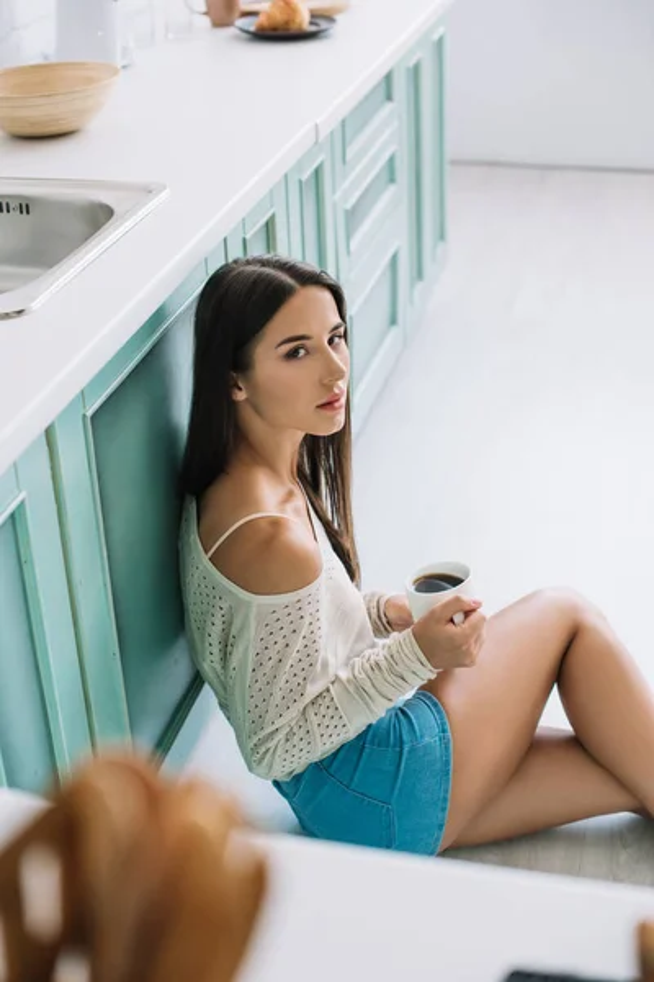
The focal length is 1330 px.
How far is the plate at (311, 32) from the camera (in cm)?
285.1
